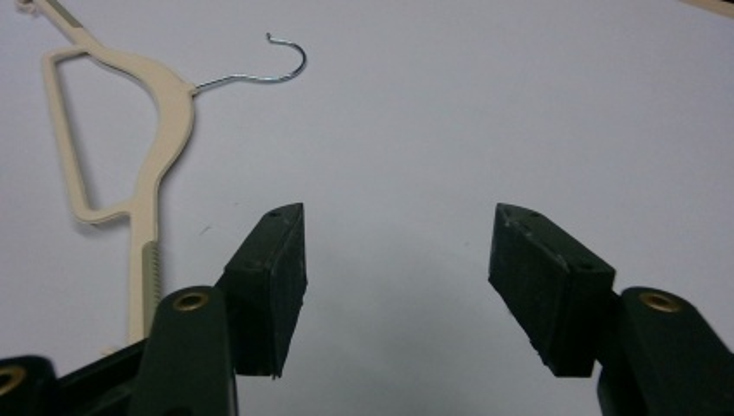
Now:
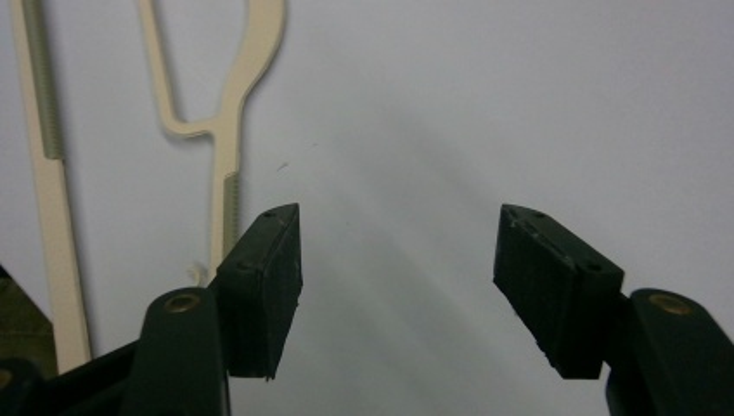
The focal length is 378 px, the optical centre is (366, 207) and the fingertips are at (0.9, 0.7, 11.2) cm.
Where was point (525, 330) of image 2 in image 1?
[518, 331]
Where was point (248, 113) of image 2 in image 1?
[165, 191]
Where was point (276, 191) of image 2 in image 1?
[200, 253]
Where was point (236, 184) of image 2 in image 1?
[156, 252]
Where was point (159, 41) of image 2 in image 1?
[73, 151]
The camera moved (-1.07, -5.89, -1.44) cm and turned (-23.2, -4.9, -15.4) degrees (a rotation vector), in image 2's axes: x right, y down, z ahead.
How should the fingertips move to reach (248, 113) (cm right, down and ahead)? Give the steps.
Same point in image 1: (165, 191)
Lens distortion: small
With the camera's turn undone = (165, 191) rotated by (23.2, 4.9, 15.4) degrees = (215, -25)
Disparity in y = -25 - 113 = -138 px
Pixels from centre = -25 - 207 = -232 px
Depth = (focal length * move down - pixels from centre * move ahead) / disparity = (378 * (-5.89) - (-232) * (-1.44)) / (-138) = (-2226.42 - 334.08) / (-138) = -2560.5 / (-138) = 18.6 cm
Right of the camera = (x - centre x) * depth / focal length = (248 - 366) * 18.6 / 378 = -5.8 cm
Down from the camera = (y - centre y) * depth / focal length = (113 - 207) * 18.6 / 378 = -4.6 cm
From the fingertips = (right, down, depth) - fingertips = (-5.8, -4.6, 18.6) - (0.9, 0.7, 11.2) = (-6.7, -5.3, 7.4) cm
Is that point where the fingertips would close? no
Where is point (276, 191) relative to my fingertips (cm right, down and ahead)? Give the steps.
Same point in image 1: (200, 253)
Lens distortion: small
With the camera's turn undone = (200, 253) rotated by (23.2, 4.9, 15.4) degrees = (244, 56)
Disparity in y = 56 - 191 = -135 px
Pixels from centre = 56 - 207 = -151 px
Depth = (focal length * move down - pixels from centre * move ahead) / disparity = (378 * (-5.89) - (-151) * (-1.44)) / (-135) = (-2226.42 - 217.44) / (-135) = -2443.86 / (-135) = 18.1 cm
Right of the camera = (x - centre x) * depth / focal length = (276 - 366) * 18.1 / 378 = -4.3 cm
Down from the camera = (y - centre y) * depth / focal length = (191 - 207) * 18.1 / 378 = -0.8 cm
From the fingertips = (right, down, depth) - fingertips = (-4.3, -0.8, 18.1) - (0.9, 0.7, 11.2) = (-5.2, -1.5, 6.9) cm
Is that point where the fingertips would close? no
